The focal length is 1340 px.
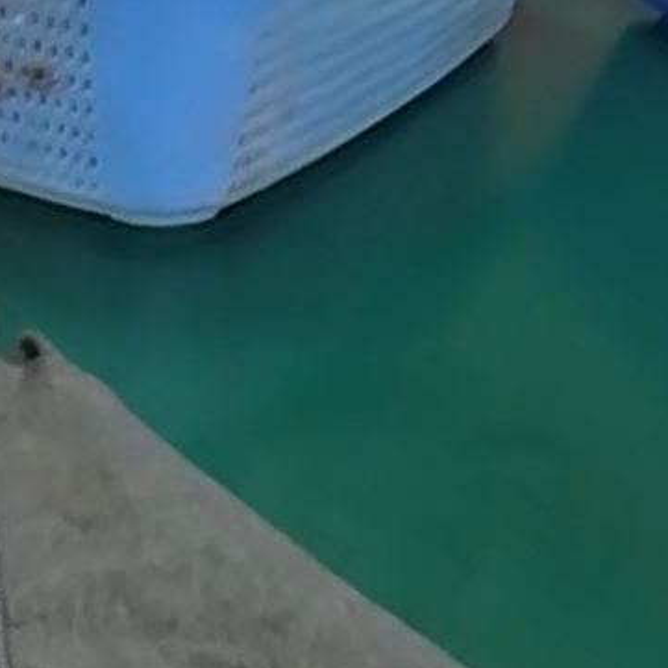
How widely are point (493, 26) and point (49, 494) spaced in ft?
1.08

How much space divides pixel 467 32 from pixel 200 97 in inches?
6.78

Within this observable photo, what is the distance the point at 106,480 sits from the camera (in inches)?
10.74

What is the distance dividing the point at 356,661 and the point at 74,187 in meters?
0.20

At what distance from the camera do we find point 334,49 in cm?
41.1

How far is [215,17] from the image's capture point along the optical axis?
0.34m

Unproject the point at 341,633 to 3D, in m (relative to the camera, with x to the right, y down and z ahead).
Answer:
(0.001, 0.053, 0.236)

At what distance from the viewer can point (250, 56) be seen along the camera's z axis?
0.37m

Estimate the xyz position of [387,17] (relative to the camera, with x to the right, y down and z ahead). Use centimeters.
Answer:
(1.7, -10.1, 43.2)

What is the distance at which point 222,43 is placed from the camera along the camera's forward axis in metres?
0.35

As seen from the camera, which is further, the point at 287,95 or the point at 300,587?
the point at 287,95

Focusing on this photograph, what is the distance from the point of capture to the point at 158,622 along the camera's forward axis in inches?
9.69

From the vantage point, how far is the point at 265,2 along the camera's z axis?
1.136 feet

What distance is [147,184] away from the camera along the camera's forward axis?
382mm

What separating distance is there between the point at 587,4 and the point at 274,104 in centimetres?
33.0

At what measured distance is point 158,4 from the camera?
33.9 centimetres

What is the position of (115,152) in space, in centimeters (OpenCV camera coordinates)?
(-6.1, -5.1, 37.5)

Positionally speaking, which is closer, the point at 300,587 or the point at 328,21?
the point at 300,587

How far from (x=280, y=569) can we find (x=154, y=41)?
159 millimetres
